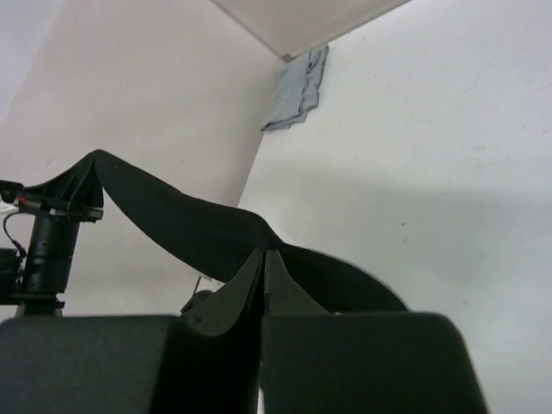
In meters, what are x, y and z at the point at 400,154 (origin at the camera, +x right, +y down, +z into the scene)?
(0.207, -0.093, 0.568)

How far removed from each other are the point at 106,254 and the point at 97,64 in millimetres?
444

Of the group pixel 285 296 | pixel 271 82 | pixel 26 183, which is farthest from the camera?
pixel 271 82

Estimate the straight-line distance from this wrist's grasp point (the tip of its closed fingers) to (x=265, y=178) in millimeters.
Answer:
745

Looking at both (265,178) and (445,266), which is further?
(265,178)

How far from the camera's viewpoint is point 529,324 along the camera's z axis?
1.157ft

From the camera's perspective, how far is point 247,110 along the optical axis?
1.027 m

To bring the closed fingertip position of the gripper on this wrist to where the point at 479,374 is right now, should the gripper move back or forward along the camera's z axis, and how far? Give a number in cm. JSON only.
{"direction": "forward", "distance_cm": 22.2}

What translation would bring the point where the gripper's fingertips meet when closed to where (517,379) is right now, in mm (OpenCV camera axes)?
(252, 154, 195)

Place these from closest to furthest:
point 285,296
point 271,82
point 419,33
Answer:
1. point 285,296
2. point 419,33
3. point 271,82

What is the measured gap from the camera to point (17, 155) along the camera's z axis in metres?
0.697

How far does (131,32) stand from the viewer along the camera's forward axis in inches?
32.21

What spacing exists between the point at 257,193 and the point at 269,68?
17.58 inches

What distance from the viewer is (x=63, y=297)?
759mm

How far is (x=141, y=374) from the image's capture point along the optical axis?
0.100 ft

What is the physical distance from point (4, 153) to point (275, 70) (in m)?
0.758

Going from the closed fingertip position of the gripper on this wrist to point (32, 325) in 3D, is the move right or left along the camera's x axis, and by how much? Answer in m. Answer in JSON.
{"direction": "left", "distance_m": 0.020}

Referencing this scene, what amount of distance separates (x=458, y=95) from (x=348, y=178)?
22.5 centimetres

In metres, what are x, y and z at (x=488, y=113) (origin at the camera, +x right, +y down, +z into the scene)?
(0.297, -0.136, 0.472)

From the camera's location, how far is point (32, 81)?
70.6cm

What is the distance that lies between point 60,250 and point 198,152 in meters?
0.521

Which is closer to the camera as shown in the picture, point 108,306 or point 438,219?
point 438,219

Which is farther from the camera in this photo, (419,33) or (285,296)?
(419,33)

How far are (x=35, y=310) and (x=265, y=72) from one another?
0.880 meters

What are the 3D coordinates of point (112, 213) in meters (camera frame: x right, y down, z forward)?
(-0.398, 0.008, 0.814)

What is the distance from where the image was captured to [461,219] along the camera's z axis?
44.9 cm

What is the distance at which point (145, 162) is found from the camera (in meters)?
0.855
